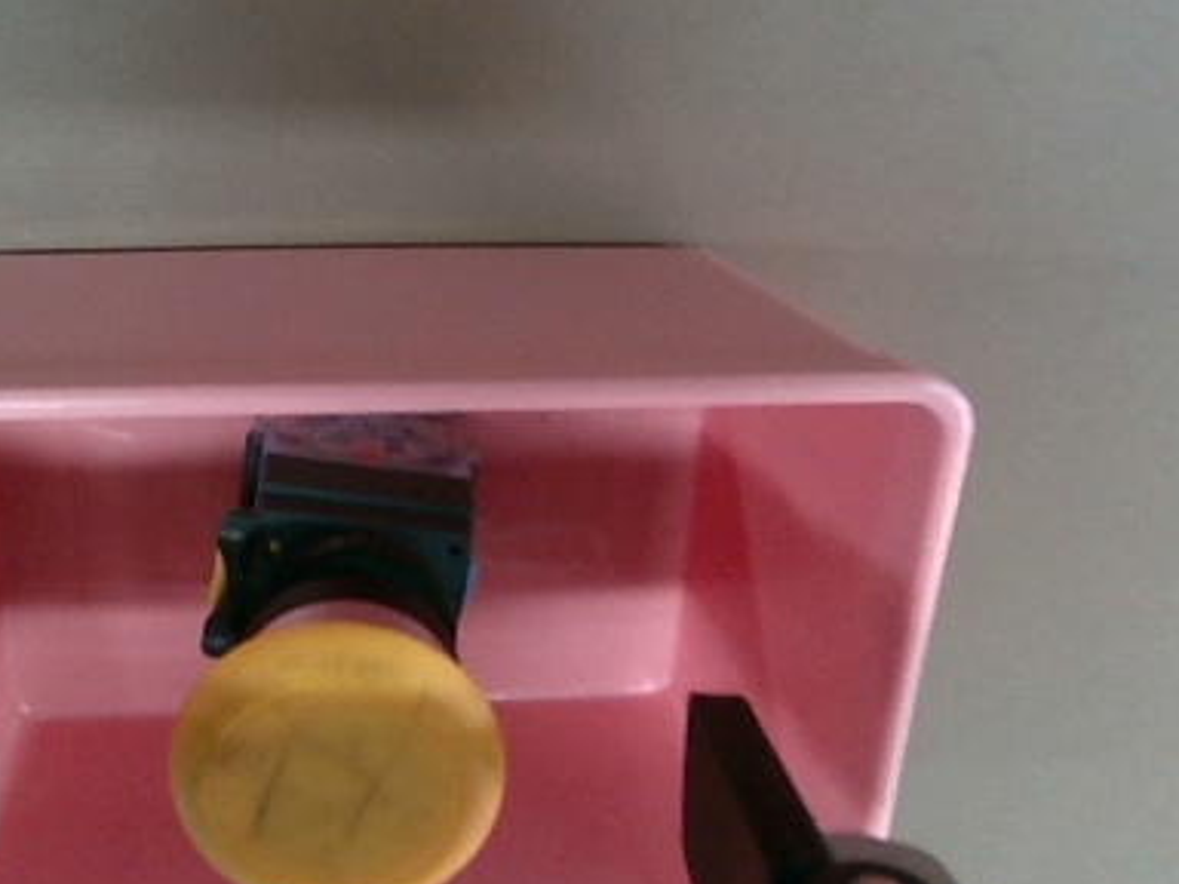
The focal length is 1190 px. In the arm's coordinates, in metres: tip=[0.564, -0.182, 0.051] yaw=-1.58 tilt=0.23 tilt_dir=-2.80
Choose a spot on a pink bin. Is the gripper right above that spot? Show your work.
Pink bin: at (845, 501)
Going straight down, the gripper lands at: (347, 722)
Offset right in the image ≈ 0.071 m
Offset up in the image ≈ 0.029 m
Image right, in the arm's axes = (cos(yaw), sin(yaw)) = (cos(-1.58), sin(-1.58)) = (-0.009, -1.000)
Image up, in the arm's axes = (-sin(yaw), cos(yaw)) = (1.000, -0.009)
Move = offset right × image right + offset up × image up = 0.071 × (-0.009, -1.000) + 0.029 × (1.000, -0.009) = (0.028, -0.071) m
Goal = tip + move = (0.564, -0.182) + (0.028, -0.071) = (0.592, -0.253) m
Length of the move = √(0.028² + (-0.071)²) = 0.076 m
Lined up (within 0.02 m)? 0.076 ≥ 0.02, so no
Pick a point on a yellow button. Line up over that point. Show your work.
Yellow button: at (342, 756)
Going straight down, the gripper lands at: (347, 722)
Offset right in the image ≈ 0.000 m
Offset up in the image ≈ 0.018 m, after correcting for the viewing angle (in raw pixels, the point is below the landing spot)
Image right, in the arm's axes = (cos(yaw), sin(yaw)) = (cos(-1.58), sin(-1.58)) = (-0.009, -1.000)
Image up, in the arm's axes = (-sin(yaw), cos(yaw)) = (1.000, -0.009)
Move = offset right × image right + offset up × image up = 0.000 × (-0.009, -1.000) + 0.018 × (1.000, -0.009) = (0.018, 0.000) m
Goal = tip + move = (0.564, -0.182) + (0.018, 0.000) = (0.582, -0.182) m
Length of the move = √(0.018² + 0.000²) = 0.018 m
Lined up before moving (within 0.02 m)? 0.018 < 0.02, so yes
